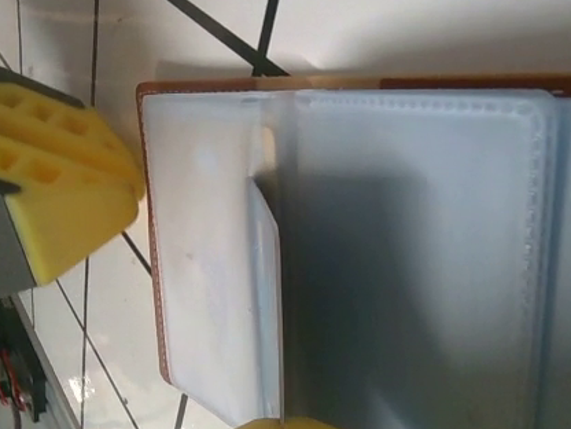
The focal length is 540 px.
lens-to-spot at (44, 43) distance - 257 mm
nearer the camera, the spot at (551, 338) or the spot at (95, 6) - the spot at (551, 338)
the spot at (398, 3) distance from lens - 100 mm
